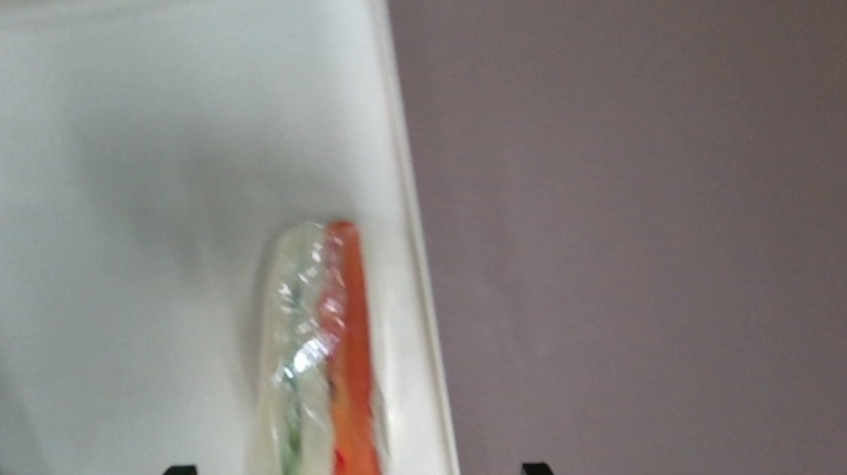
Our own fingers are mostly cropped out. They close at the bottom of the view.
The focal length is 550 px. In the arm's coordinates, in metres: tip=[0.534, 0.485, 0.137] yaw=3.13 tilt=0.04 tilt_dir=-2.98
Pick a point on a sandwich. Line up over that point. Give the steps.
Sandwich: pixel (315, 382)
Going straight down, the gripper lands at: (373, 353)
Error right in the picture ~ -0.030 m
Error up in the picture ~ -0.014 m
Picture right, in the arm's axes = (cos(yaw), sin(yaw)) = (cos(3.13), sin(3.13)) = (-1.000, 0.012)
Picture up, in the arm's axes = (-sin(yaw), cos(yaw)) = (-0.012, -1.000)
Move = error right * picture right + error up * picture up = -0.030 * (-1.000, 0.012) + (-0.014) * (-0.012, -1.000) = (0.030, 0.014) m
New position = tip + move = (0.534, 0.485) + (0.030, 0.014) = (0.564, 0.499) m
Length of the move = sqrt(0.030**2 + 0.014**2) = 0.033 m
Lined up before moving (within 0.02 m)? 0.033 >= 0.02, so no
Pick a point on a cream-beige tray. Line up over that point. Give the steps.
Cream-beige tray: pixel (109, 196)
Going straight down, the gripper lands at: (373, 353)
Error right in the picture ~ -0.133 m
Error up in the picture ~ 0.083 m
Picture right, in the arm's axes = (cos(yaw), sin(yaw)) = (cos(3.13), sin(3.13)) = (-1.000, 0.012)
Picture up, in the arm's axes = (-sin(yaw), cos(yaw)) = (-0.012, -1.000)
Move = error right * picture right + error up * picture up = -0.133 * (-1.000, 0.012) + 0.083 * (-0.012, -1.000) = (0.132, -0.085) m
New position = tip + move = (0.534, 0.485) + (0.132, -0.085) = (0.666, 0.400) m
Length of the move = sqrt(0.132**2 + (-0.085)**2) = 0.157 m
Lined up before moving (within 0.02 m)? 0.157 >= 0.02, so no
